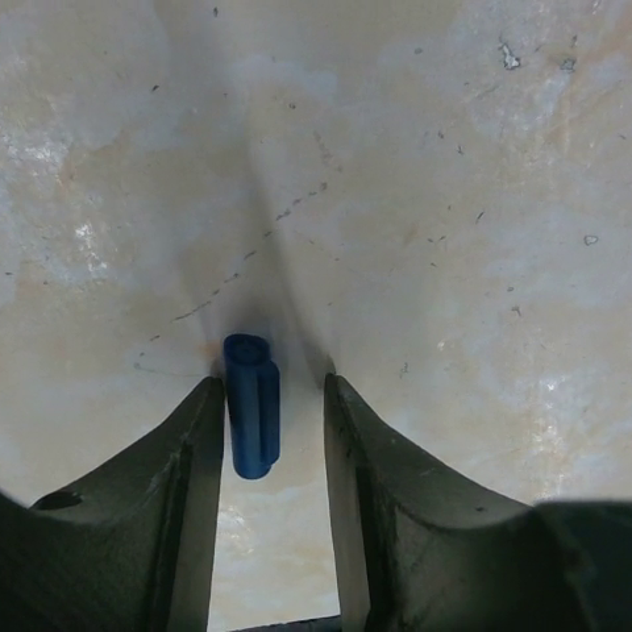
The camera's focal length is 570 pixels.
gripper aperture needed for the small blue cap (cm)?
1.3
